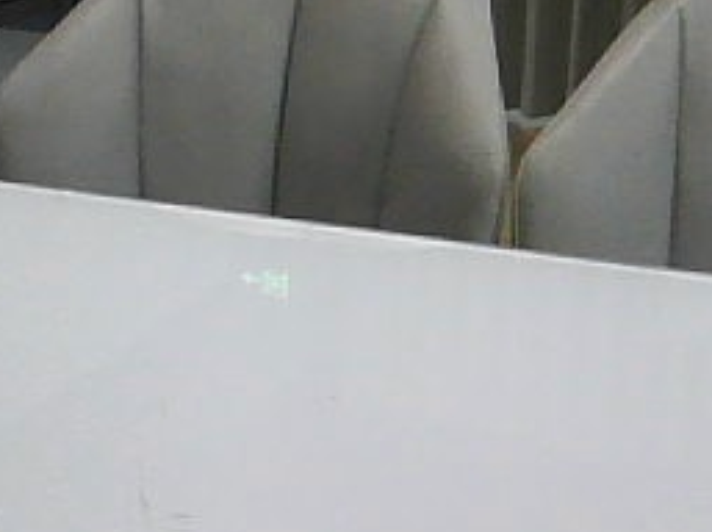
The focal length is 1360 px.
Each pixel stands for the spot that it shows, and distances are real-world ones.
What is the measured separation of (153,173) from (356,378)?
61.3 cm

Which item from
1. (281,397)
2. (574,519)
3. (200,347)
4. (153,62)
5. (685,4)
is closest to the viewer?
(574,519)

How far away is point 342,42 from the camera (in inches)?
49.17

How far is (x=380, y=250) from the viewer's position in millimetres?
920

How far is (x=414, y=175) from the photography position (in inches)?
46.31

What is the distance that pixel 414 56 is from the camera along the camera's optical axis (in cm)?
119.9

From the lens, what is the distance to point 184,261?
90.0 centimetres

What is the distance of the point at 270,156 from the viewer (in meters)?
1.30

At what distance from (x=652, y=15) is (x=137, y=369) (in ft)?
2.03

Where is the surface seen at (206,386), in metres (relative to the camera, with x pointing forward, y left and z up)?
(0.721, 0.079, -0.064)

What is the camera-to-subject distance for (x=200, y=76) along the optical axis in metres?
1.29

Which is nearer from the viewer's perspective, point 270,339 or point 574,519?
point 574,519

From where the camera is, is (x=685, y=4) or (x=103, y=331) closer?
(x=103, y=331)

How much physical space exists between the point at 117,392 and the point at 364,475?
15.7cm

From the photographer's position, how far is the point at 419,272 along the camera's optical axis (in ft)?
2.89

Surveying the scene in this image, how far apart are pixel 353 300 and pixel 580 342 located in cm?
14.6

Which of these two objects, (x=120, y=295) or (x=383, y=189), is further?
(x=383, y=189)

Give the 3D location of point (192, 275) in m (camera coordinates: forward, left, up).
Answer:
(0.874, 0.104, -0.006)

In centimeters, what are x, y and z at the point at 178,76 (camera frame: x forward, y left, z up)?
(128.5, 16.4, 17.6)

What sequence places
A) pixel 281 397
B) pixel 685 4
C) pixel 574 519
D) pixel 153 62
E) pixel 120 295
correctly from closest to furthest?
pixel 574 519 < pixel 281 397 < pixel 120 295 < pixel 685 4 < pixel 153 62

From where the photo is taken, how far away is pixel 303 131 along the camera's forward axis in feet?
4.19

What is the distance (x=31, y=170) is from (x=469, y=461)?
2.335ft

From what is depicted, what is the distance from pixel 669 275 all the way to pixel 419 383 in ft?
0.77
